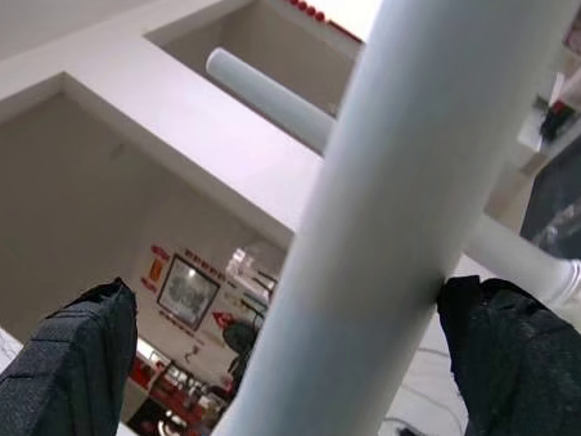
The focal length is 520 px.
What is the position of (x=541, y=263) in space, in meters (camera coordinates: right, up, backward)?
(0.211, -0.039, -0.460)

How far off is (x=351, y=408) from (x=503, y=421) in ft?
0.090

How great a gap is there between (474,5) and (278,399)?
7.3 centimetres

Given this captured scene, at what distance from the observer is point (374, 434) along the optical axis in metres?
0.107

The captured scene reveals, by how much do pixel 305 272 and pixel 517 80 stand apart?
4.6cm

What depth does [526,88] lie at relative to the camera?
0.086 m

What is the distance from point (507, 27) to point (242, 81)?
0.426 m

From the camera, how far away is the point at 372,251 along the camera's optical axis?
0.297 feet

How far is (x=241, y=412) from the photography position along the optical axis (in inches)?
4.09

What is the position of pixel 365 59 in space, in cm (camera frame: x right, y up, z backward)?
(1.2, 2.6, -9.1)

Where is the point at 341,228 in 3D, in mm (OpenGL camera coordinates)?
(9, -2, -91)

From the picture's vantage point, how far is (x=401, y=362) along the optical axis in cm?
10.2

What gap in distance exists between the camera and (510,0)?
0.262 feet

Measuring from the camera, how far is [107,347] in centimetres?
8.4

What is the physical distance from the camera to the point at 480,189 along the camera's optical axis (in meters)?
0.092

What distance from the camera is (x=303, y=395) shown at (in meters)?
0.096

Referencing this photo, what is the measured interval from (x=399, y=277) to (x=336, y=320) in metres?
0.013
